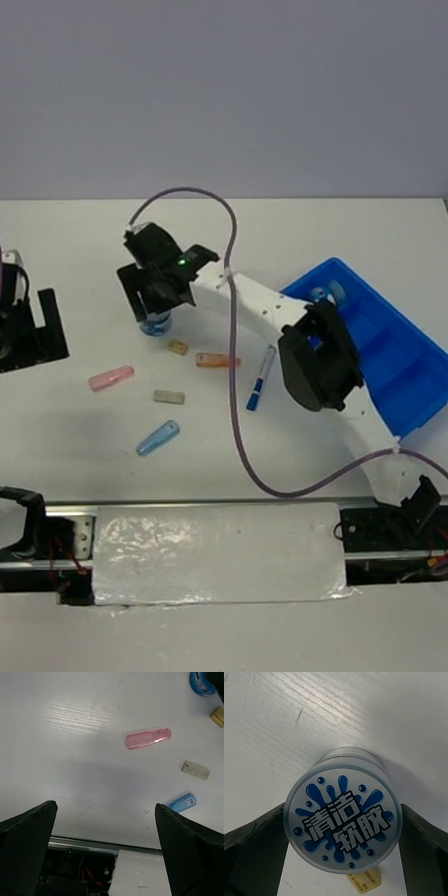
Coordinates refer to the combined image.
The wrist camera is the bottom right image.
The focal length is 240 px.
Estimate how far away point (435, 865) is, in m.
0.076
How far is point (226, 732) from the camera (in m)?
0.194
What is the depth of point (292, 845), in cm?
12.8
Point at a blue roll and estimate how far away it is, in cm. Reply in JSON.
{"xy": [342, 820], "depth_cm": 12.4}
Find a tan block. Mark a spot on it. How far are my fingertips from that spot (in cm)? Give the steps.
Where the fingertips would meet: pixel (343, 809), depth ~ 14.9 cm
Tan block: pixel (364, 881), depth ~ 20.1 cm
Forward = object depth - fingertip depth = 20.1 - 14.9 = 5.2 cm
Right of the fingertips ~ 1.5 cm
Down from the fingertips ~ 6.8 cm
Total distance = sqrt(forward**2 + right**2 + down**2) = sqrt(5.2**2 + 1.5**2 + 6.8**2) = 8.7 cm
